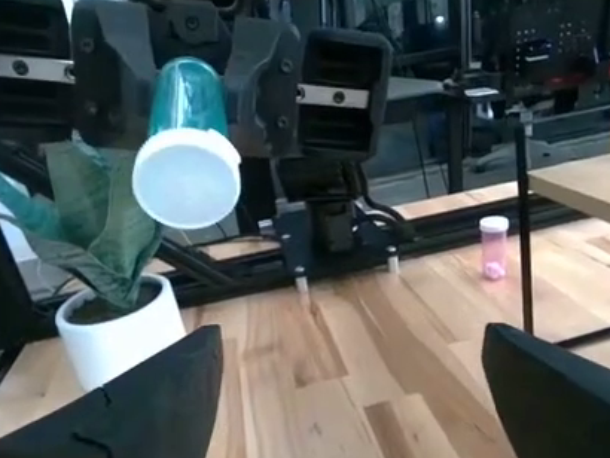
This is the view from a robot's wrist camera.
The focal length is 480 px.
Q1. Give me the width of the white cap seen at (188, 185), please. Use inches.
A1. 1.0in

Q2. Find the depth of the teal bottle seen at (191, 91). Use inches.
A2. 5.4in

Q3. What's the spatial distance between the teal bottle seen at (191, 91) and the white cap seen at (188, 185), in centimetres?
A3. 3.3cm

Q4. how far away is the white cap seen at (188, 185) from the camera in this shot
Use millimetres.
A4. 121mm

